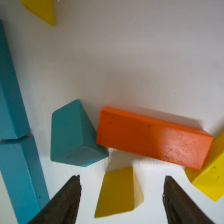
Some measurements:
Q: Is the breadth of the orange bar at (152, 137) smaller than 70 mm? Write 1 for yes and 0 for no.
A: 1
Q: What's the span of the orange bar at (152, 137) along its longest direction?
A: 87 mm.
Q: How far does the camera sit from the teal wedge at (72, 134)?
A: 93 mm.
